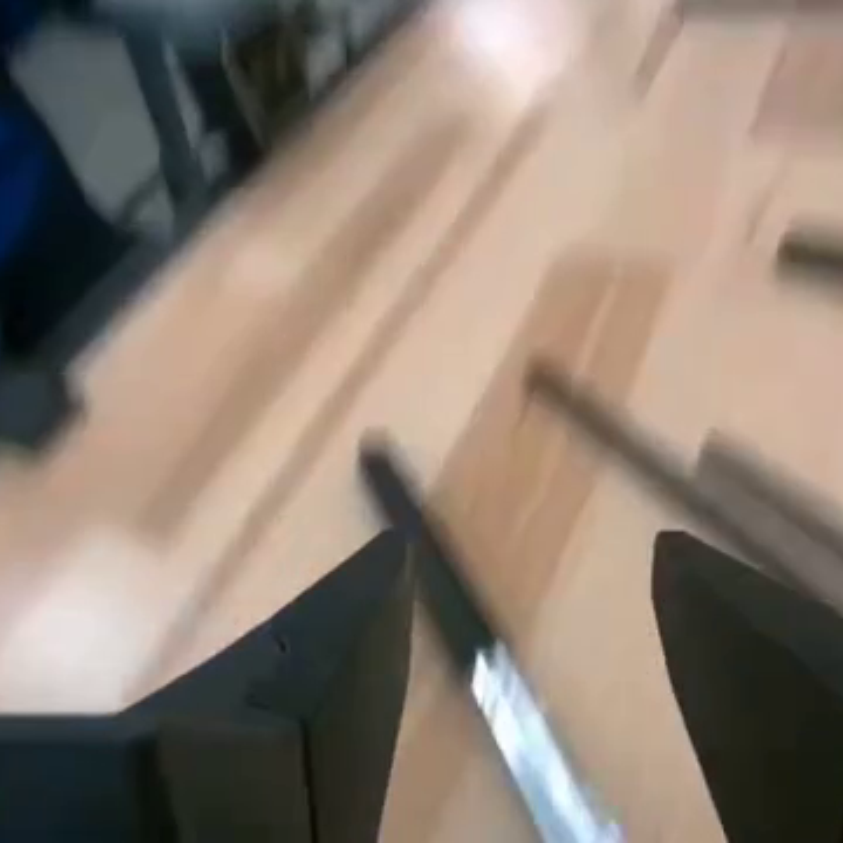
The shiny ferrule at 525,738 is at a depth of 14.8 centimeters.
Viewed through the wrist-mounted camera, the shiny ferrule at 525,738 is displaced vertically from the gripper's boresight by 5.3 centimeters down.
